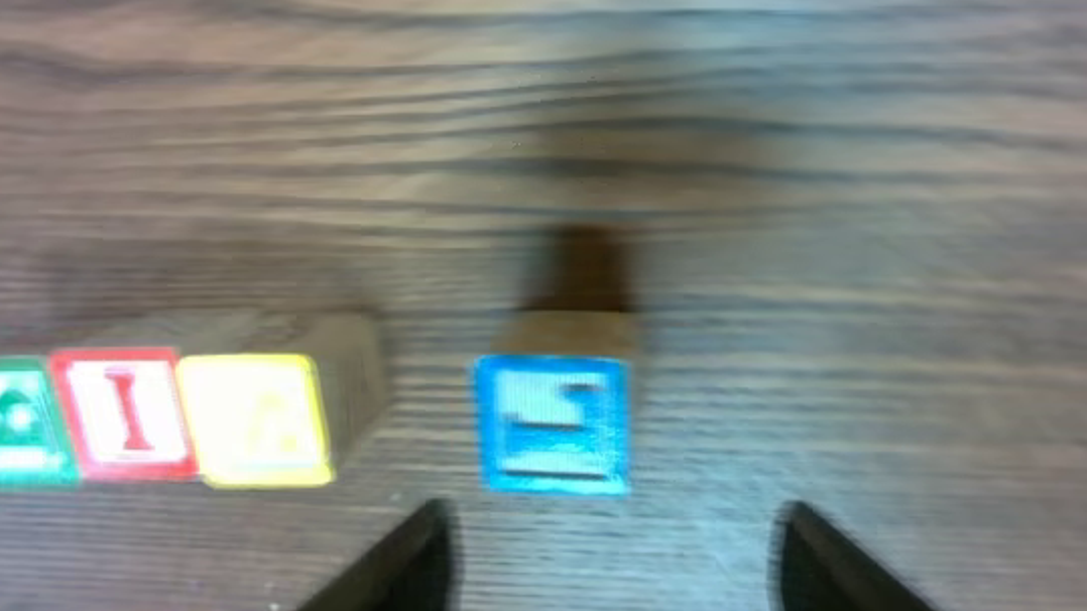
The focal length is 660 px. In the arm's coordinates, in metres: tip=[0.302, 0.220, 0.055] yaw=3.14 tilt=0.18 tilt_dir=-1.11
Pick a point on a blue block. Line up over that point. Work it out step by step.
Blue block: pixel (549, 398)
Where the gripper would land: (627, 430)
Gap right in the image ≈ -0.016 m
Gap up in the image ≈ 0.005 m
Image right, in the arm's axes = (cos(yaw), sin(yaw)) = (cos(3.14), sin(3.14)) = (-1.000, 0.002)
Image up, in the arm's axes = (-sin(yaw), cos(yaw)) = (-0.002, -1.000)
Move = gap right × image right + gap up × image up = -0.016 × (-1.000, 0.002) + 0.005 × (-0.002, -1.000) = (0.016, -0.005) m
New position = tip + move = (0.302, 0.220) + (0.016, -0.005) = (0.318, 0.215) m
Length of the move = √(0.016² + (-0.005)²) = 0.017 m
Lined up to begin with (within 0.02 m)? 0.017 < 0.02, so yes
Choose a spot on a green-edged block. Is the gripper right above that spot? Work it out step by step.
Green-edged block: pixel (21, 432)
Where the gripper would land: (627, 430)
Gap right in the image ≈ -0.134 m
Gap up in the image ≈ -0.009 m
Image right, in the arm's axes = (cos(yaw), sin(yaw)) = (cos(3.14), sin(3.14)) = (-1.000, 0.002)
Image up, in the arm's axes = (-sin(yaw), cos(yaw)) = (-0.002, -1.000)
Move = gap right × image right + gap up × image up = -0.134 × (-1.000, 0.002) + (-0.009) × (-0.002, -1.000) = (0.134, 0.009) m
New position = tip + move = (0.302, 0.220) + (0.134, 0.009) = (0.436, 0.229) m
Length of the move = √(0.134² + 0.009²) = 0.134 m
Lined up (within 0.02 m)? 0.134 ≥ 0.02, so no
